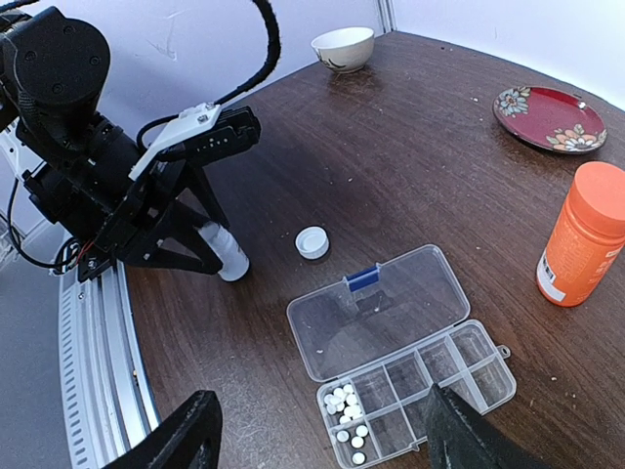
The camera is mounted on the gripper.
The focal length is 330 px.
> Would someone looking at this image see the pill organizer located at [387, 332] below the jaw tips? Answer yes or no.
no
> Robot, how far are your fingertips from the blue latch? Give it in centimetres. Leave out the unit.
16.5
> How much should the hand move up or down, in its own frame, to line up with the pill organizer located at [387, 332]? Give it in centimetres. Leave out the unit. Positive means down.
8.2
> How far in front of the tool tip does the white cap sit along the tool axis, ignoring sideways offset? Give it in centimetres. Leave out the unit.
22.1
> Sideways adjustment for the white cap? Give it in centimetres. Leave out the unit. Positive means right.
-0.8
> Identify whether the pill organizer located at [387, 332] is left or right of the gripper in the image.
right
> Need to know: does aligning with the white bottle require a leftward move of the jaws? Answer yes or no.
yes
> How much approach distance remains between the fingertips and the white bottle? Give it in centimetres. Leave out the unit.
19.5
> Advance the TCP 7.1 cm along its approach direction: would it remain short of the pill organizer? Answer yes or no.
yes
